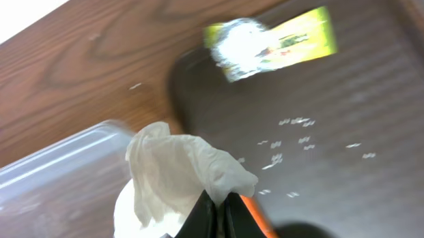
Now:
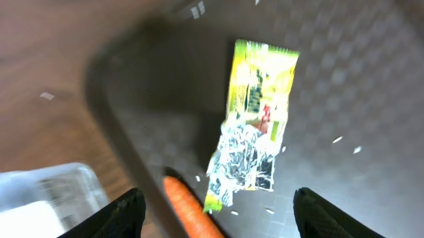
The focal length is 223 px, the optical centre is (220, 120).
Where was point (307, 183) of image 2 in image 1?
[324, 177]
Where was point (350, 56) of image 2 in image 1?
[369, 84]
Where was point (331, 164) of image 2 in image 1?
[345, 164]
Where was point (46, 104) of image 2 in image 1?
[134, 92]
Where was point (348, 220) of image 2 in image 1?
on the gripper
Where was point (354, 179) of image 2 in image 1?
[363, 179]
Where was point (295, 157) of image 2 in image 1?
[317, 155]
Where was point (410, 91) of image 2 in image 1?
[416, 116]
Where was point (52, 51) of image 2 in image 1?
[144, 55]
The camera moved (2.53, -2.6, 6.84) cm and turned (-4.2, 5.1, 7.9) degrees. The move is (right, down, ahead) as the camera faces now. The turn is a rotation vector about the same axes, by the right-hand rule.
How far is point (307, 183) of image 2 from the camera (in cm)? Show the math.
Same point in image 1: (324, 177)
Lens distortion: small
Without the rotation = (324, 177) rotated by (4.2, -5.1, -7.9) degrees = (305, 145)
Disparity in y = 145 − 183 = -38 px
Pixels from centre = 145 − 120 = 25 px
Depth = (focal length × move down − pixels from centre × move ahead) ÷ disparity = (223 × (-2.6) − 25 × 6.84) ÷ (-38) = (-579.8 − 171) ÷ (-38) = -750.8 ÷ (-38) = 19.8 cm
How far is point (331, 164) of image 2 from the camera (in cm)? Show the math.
Same point in image 1: (345, 164)
Lens distortion: small
Without the rotation = (345, 164) rotated by (4.2, -5.1, -7.9) degrees = (323, 130)
Disparity in y = 130 − 164 = -34 px
Pixels from centre = 130 − 120 = 10 px
Depth = (focal length × move down − pixels from centre × move ahead) ÷ disparity = (223 × (-2.6) − 10 × 6.84) ÷ (-34) = (-579.8 − 68.4) ÷ (-34) = -648.2 ÷ (-34) = 19.1 cm
